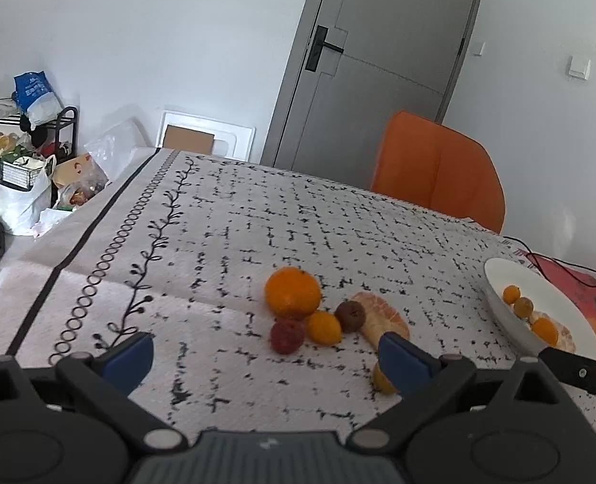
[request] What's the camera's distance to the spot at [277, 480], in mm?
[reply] Around 48 mm
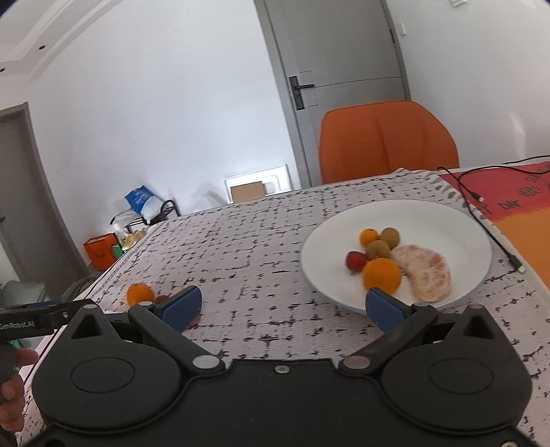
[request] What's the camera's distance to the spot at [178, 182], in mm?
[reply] Around 1898 mm
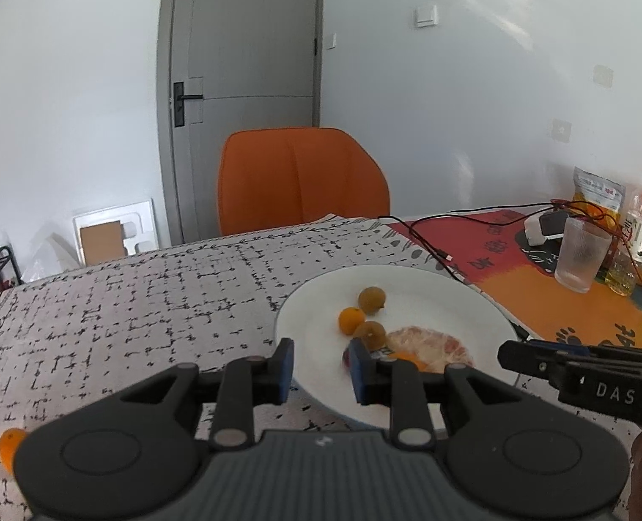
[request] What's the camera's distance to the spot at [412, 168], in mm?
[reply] Around 1132 mm
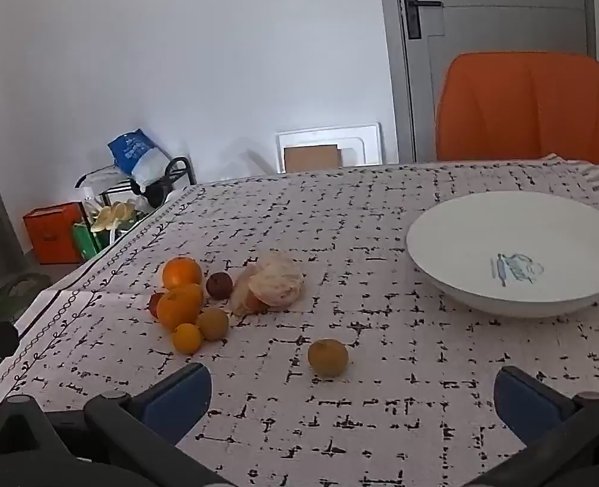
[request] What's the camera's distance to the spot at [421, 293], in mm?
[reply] Around 372 mm
